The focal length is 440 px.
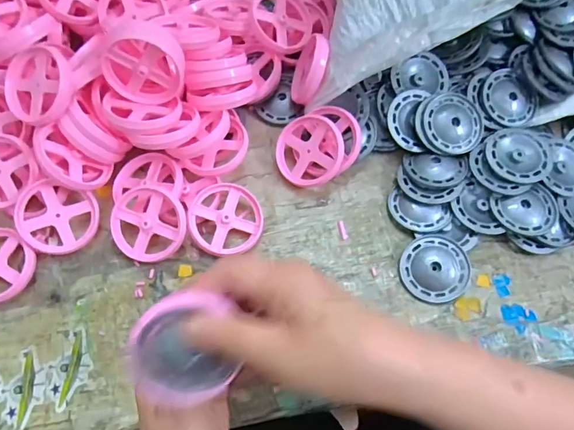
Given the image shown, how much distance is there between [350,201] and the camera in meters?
0.409

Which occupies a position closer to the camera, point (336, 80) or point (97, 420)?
point (97, 420)

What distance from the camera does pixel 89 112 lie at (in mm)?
391

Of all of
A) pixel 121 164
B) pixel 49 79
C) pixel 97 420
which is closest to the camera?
pixel 97 420

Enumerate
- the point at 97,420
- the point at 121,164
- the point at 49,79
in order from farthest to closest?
the point at 121,164 → the point at 49,79 → the point at 97,420

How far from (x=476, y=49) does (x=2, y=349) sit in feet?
1.647

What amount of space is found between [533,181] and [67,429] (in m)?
0.437

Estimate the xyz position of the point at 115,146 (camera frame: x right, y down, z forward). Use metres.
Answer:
(-0.149, -0.060, 0.380)

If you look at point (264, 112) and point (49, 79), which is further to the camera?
point (264, 112)

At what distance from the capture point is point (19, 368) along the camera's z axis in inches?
13.56

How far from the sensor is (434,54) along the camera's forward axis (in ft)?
1.426

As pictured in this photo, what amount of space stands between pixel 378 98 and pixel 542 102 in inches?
6.54

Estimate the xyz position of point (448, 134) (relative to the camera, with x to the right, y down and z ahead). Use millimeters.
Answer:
(150, -75, 409)

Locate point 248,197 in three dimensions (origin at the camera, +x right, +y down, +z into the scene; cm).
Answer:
(-3.5, -1.6, 39.3)

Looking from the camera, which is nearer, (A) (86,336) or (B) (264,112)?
(A) (86,336)

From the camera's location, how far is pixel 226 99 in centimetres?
40.7

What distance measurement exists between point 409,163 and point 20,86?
1.158 feet

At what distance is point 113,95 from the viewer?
0.379m

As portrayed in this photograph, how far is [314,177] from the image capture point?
1.346 feet

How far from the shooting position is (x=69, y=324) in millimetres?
362

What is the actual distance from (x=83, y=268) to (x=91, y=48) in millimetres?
187

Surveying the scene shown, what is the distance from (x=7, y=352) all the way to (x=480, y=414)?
34.9 cm

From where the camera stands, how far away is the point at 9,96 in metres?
0.372
